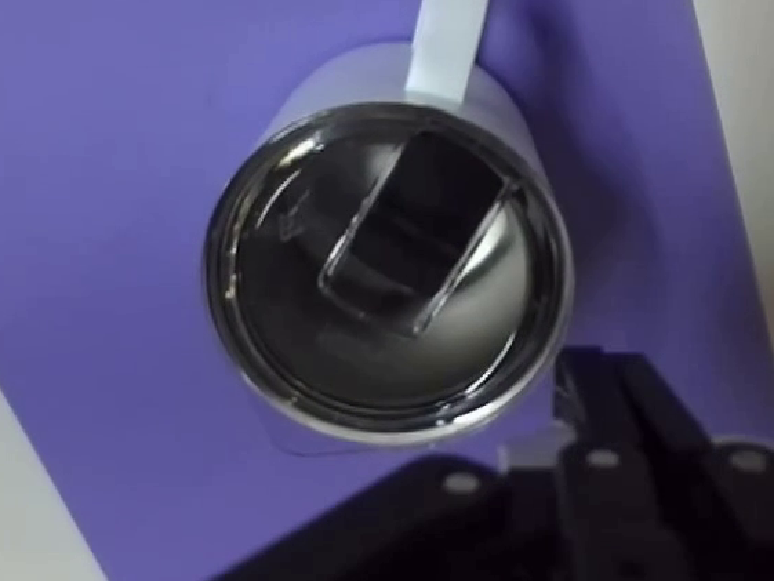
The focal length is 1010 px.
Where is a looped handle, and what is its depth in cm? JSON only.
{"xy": [451, 31], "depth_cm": 23.1}
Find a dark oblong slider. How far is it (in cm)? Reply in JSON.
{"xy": [425, 214], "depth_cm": 23.5}
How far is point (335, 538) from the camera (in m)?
0.109
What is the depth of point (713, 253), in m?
0.340
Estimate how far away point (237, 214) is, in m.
0.232
